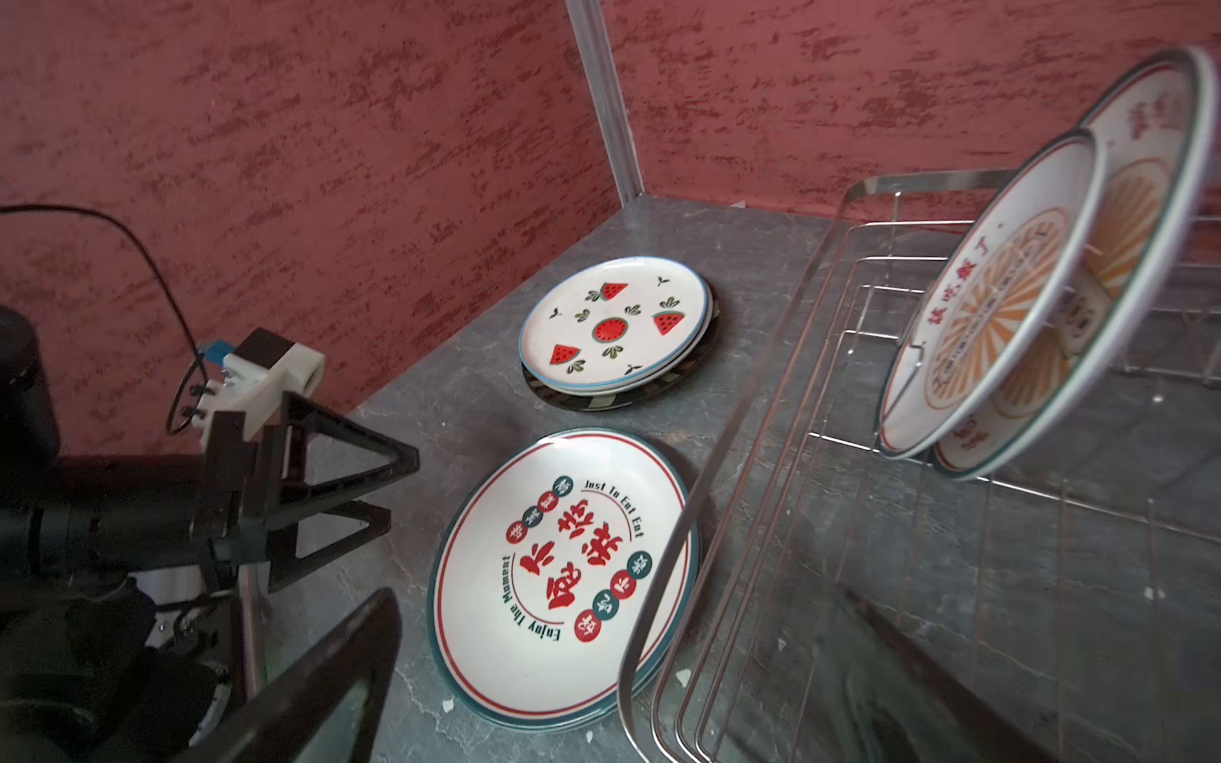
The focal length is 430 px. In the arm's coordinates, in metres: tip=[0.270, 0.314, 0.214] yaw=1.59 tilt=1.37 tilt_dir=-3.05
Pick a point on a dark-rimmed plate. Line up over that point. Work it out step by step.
Dark-rimmed plate: at (596, 402)
Where the gripper would land: below the image
Error right in the image ≈ -0.058 m
Error up in the image ≈ 0.254 m
Image right, in the arm's axes = (cos(yaw), sin(yaw)) = (cos(1.59), sin(1.59)) = (-0.019, 1.000)
Image up, in the arm's axes = (-sin(yaw), cos(yaw)) = (-1.000, -0.019)
Move = error right · image right + error up · image up = -0.058 · (-0.019, 1.000) + 0.254 · (-1.000, -0.019) = (-0.253, -0.063) m
New position = tip + move = (0.270, 0.314) + (-0.253, -0.063) = (0.017, 0.251) m
Length of the move = √((-0.253)² + (-0.063)²) = 0.261 m
Lined up already (within 0.02 m)? 0.261 ≥ 0.02, so no
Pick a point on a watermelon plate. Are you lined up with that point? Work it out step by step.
Watermelon plate: at (614, 323)
Where the gripper would land: below the image
Error right in the image ≈ -0.033 m
Error up in the image ≈ 0.355 m
Image right, in the arm's axes = (cos(yaw), sin(yaw)) = (cos(1.59), sin(1.59)) = (-0.019, 1.000)
Image up, in the arm's axes = (-sin(yaw), cos(yaw)) = (-1.000, -0.019)
Move = error right · image right + error up · image up = -0.033 · (-0.019, 1.000) + 0.355 · (-1.000, -0.019) = (-0.354, -0.040) m
New position = tip + move = (0.270, 0.314) + (-0.354, -0.040) = (-0.084, 0.274) m
Length of the move = √((-0.354)² + (-0.040)²) = 0.356 m
Lined up (within 0.02 m)? 0.356 ≥ 0.02, so no
